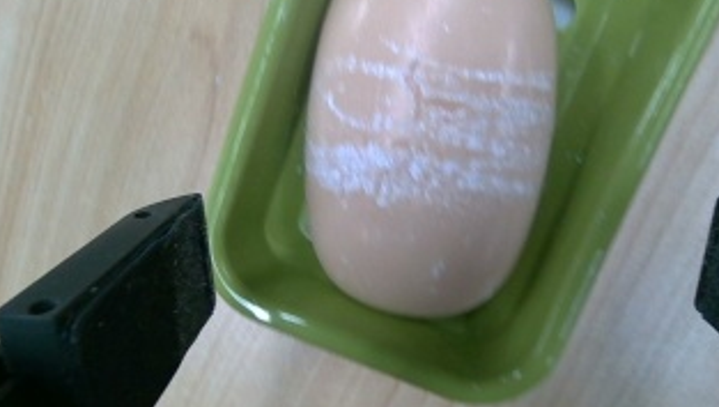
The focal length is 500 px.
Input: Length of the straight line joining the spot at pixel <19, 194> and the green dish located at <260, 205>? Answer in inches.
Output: 4
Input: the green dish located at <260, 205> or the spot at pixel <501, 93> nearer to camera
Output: spot at pixel <501, 93>
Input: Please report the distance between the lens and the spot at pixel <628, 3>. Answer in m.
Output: 0.12
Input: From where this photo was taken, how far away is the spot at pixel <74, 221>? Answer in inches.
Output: 7
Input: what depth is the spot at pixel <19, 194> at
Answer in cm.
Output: 17
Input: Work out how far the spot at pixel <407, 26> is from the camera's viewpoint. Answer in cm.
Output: 10
